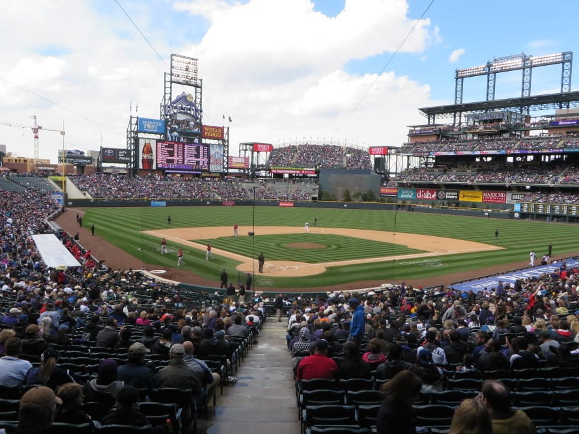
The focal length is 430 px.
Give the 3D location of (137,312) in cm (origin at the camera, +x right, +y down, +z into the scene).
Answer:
(-466, 295, 1324)

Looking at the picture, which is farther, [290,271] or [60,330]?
[290,271]

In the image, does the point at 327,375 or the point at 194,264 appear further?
the point at 194,264

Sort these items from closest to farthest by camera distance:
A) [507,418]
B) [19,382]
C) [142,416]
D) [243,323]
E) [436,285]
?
[507,418] < [142,416] < [19,382] < [243,323] < [436,285]

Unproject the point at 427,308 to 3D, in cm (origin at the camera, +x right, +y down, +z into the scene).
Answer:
(435, 290, 1329)

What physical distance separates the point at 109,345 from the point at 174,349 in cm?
271

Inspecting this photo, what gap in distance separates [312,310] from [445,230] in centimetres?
3933

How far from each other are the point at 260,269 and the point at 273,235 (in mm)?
16132

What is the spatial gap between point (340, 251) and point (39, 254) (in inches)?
795

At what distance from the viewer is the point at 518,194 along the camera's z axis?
7204cm

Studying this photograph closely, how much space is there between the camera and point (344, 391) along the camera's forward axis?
575 centimetres

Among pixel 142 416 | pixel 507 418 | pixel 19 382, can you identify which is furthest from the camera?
pixel 19 382

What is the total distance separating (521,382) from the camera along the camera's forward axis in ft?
20.1

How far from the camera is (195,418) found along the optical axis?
5960mm

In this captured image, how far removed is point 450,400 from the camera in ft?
18.5

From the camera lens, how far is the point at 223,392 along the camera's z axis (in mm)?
7754

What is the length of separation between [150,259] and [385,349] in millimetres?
24695

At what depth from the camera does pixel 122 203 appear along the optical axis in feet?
230

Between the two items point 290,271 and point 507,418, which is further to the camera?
point 290,271

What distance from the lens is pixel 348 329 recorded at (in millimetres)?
10328

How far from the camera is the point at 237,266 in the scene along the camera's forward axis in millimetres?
26938

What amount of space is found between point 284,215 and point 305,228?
16.6m

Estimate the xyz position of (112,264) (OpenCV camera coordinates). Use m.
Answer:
(-11.54, 3.11, 28.13)
